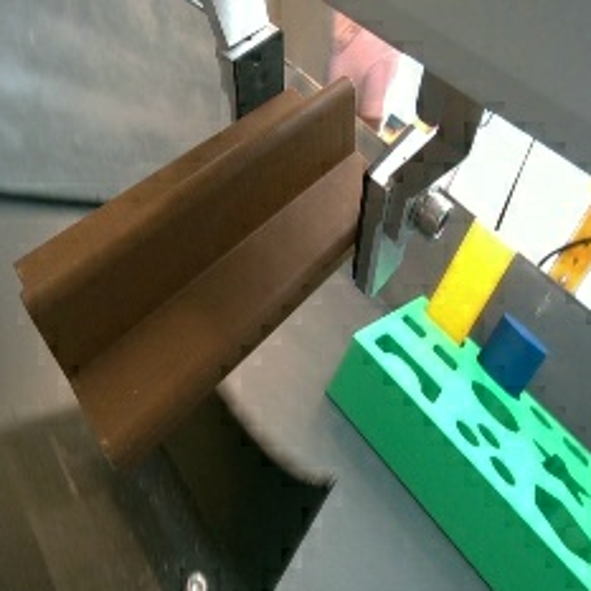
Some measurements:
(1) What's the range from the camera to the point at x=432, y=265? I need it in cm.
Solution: 56.1 cm, roughly.
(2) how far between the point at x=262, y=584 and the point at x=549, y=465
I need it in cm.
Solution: Best guess: 33.4 cm.
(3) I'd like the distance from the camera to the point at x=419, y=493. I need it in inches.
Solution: The depth is 12.3 in.
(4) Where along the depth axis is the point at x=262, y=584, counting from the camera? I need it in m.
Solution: The depth is 0.185 m.
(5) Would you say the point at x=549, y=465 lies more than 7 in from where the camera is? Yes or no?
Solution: yes
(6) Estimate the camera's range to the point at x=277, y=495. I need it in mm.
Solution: About 177 mm from the camera.
